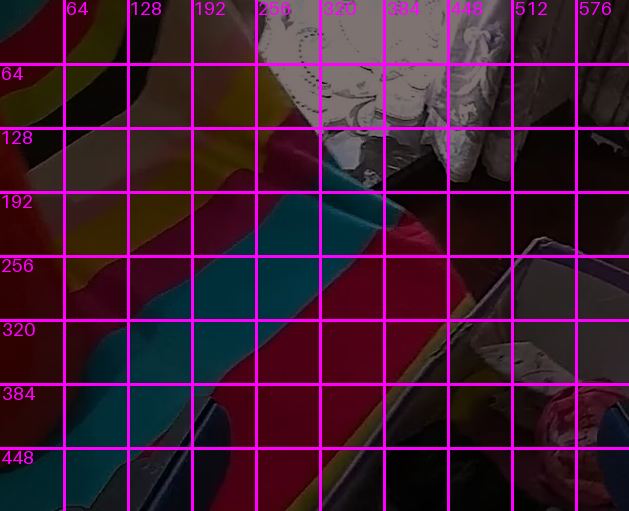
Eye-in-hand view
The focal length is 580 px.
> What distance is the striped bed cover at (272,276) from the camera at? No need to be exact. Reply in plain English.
I'd estimate 34 cm.
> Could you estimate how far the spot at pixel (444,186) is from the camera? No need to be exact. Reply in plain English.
Maybe 140 cm.
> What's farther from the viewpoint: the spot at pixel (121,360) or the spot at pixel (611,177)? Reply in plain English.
the spot at pixel (611,177)
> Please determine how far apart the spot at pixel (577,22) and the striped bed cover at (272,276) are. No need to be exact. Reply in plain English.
Roughly 134 cm.
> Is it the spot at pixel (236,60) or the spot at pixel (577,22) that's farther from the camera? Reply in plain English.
Probably the spot at pixel (577,22).
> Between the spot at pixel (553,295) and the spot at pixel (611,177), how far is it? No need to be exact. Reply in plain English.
I get 137 cm.
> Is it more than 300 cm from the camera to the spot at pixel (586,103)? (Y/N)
N
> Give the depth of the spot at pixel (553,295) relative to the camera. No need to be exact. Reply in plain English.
I'd estimate 37 cm.
